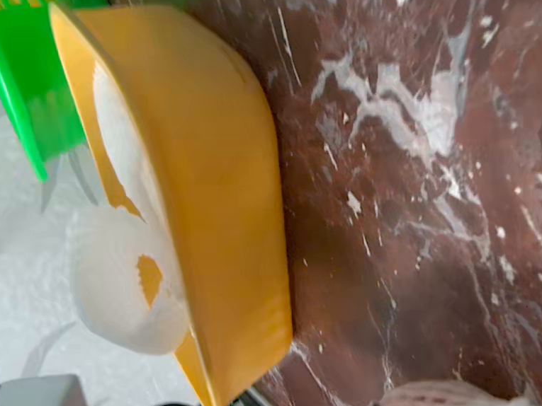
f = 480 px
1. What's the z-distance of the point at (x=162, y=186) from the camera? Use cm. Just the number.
21.4
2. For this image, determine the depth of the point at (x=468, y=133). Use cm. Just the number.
13.5
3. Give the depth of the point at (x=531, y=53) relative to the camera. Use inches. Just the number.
4.2
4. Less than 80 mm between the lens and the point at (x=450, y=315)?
No.
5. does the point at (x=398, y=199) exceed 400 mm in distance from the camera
No.
